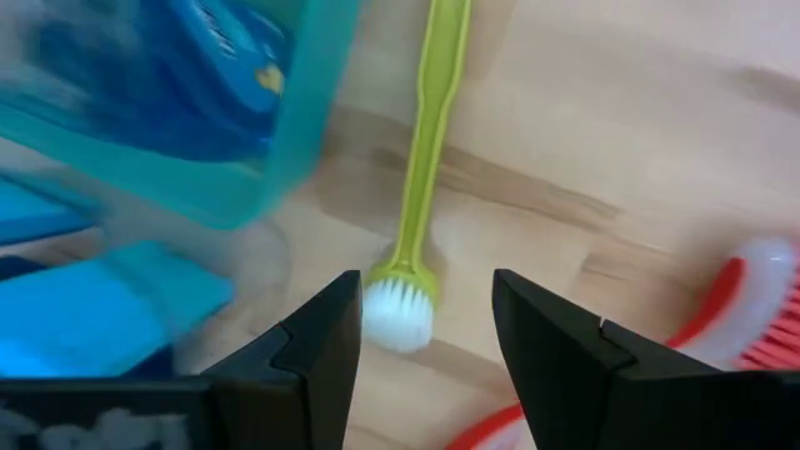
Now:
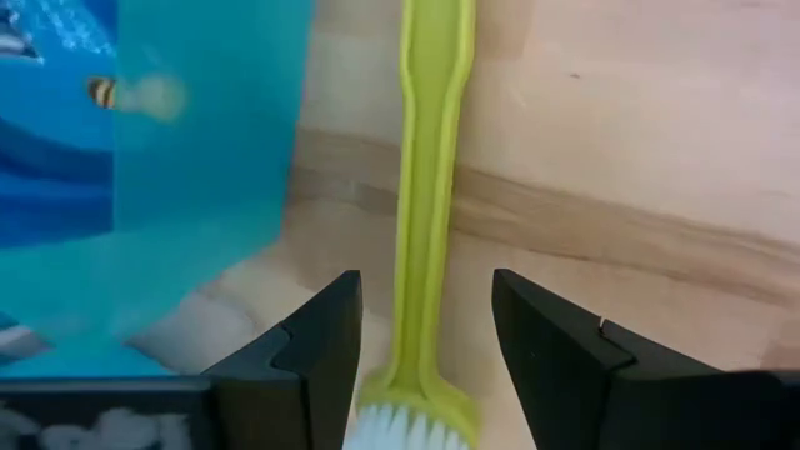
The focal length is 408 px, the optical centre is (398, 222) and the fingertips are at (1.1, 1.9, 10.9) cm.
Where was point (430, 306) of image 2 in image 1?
[424, 223]
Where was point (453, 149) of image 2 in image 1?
[443, 135]
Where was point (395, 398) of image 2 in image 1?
[395, 274]
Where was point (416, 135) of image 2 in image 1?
[424, 122]
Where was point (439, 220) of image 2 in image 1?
[431, 178]
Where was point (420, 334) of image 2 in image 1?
[414, 240]
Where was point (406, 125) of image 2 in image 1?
[417, 119]
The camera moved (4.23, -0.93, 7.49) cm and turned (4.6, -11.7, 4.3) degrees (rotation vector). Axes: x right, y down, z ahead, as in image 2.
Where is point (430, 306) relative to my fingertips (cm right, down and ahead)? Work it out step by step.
Same point in image 1: (424, 223)
Lens distortion: small
Without the rotation = (424, 223) rotated by (-4.6, 11.7, -4.3) degrees = (511, 251)
Shift in x = 511 − 430 = 81 px
Pixels from centre = 511 − 398 = 113 px
Depth = (focal length × move right − pixels from centre × move ahead) ÷ shift = (408 × 4.23 − 113 × 7.49) ÷ 81 = (1725.84 − 846.37) ÷ 81 = 879.47 ÷ 81 = 10.9 cm
Right of the camera = (x − centre x) × depth ÷ focal length = (430 − 398) × 10.9 ÷ 408 = 0.9 cm
Down from the camera = (y − centre y) × depth ÷ focal length = (306 − 222) × 10.9 ÷ 408 = 2.2 cm
From the fingertips = (right, down, depth) − fingertips = (0.9, 2.2, 10.9) − (1.1, 1.9, 10.9) = (-0.2, 0.3, 0.0) cm
Is that point where the fingertips would close? yes
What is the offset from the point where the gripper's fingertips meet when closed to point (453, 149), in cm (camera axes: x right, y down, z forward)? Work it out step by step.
Same point in image 1: (443, 135)
Lens distortion: small
Without the rotation = (443, 135) rotated by (-4.6, 11.7, -4.3) degrees = (523, 159)
Shift in x = 523 − 453 = 70 px
Pixels from centre = 523 − 398 = 125 px
Depth = (focal length × move right − pixels from centre × move ahead) ÷ shift = (408 × 4.23 − 125 × 7.49) ÷ 70 = (1725.84 − 936.25) ÷ 70 = 789.59 ÷ 70 = 11.3 cm
Right of the camera = (x − centre x) × depth ÷ focal length = (453 − 398) × 11.3 ÷ 408 = 1.5 cm
Down from the camera = (y − centre y) × depth ÷ focal length = (149 − 222) × 11.3 ÷ 408 = -2.0 cm
From the fingertips = (right, down, depth) − fingertips = (1.5, -2.0, 11.3) − (1.1, 1.9, 10.9) = (0.4, -3.9, 0.4) cm
Is that point where the fingertips would close? no
